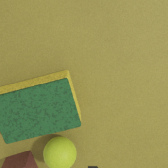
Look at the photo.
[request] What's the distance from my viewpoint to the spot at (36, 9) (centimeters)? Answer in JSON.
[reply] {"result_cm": 25}
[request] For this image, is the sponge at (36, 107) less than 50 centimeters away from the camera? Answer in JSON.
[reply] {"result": true}
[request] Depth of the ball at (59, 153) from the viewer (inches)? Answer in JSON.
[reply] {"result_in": 11}
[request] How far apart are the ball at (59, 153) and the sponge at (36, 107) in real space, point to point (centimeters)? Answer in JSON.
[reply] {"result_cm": 6}
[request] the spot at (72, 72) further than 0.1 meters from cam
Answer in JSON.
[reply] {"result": true}
